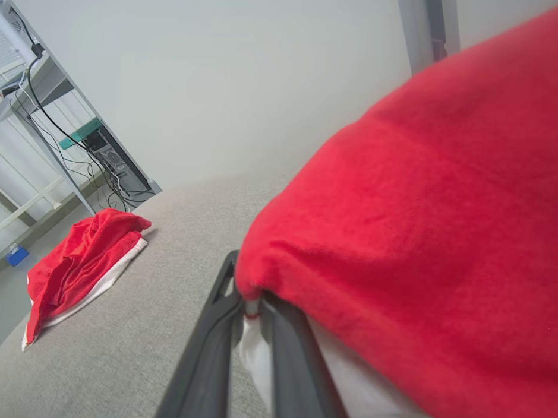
**Question:** Depth reading at the point at (215, 231)?
**Answer:** 12.8 inches.

**Question:** Please identify which of the point at (5, 257) and the point at (77, 18) is nearest the camera.
**Answer:** The point at (77, 18).

**Question:** How far apart are the point at (215, 231) and the point at (5, 257) in real space, point to point?
**Answer:** 94.0 inches.

**Question:** Depth estimate for the point at (236, 136), please.
**Answer:** 31.1 inches.

**Question:** Has the point at (142, 221) got more than 9.4 inches of space between it and the camera? Answer yes or no.
**Answer:** Yes.

